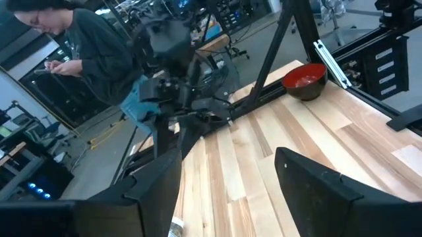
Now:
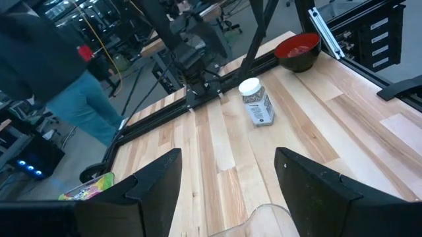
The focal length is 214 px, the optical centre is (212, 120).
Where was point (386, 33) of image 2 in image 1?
[392, 62]
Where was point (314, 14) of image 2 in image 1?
[319, 46]
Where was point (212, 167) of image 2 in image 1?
[223, 197]
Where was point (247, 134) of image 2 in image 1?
[257, 163]
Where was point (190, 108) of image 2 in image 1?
[200, 136]
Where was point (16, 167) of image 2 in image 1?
[26, 190]
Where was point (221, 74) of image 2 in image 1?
[230, 101]
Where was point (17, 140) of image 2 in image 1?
[29, 162]
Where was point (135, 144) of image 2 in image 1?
hidden
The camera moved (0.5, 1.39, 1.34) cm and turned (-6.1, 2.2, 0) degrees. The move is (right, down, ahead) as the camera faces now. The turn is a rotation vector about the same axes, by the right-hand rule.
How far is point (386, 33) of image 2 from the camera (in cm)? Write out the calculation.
In image 1: (392, 62)
Lens distortion: small
With the camera's turn undone = (392, 62) rotated by (6.1, -2.2, 0) degrees = (384, 39)
Disparity in y = 39 - 33 = 6 px, too small to triangulate
Depth ≈ 61.4 cm
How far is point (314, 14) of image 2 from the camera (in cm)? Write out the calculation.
In image 1: (319, 46)
Lens distortion: small
With the camera's turn undone = (319, 46) rotated by (6.1, -2.2, 0) degrees = (313, 21)
Disparity in y = 21 - 14 = 7 px, too small to triangulate
Depth ≈ 56.4 cm
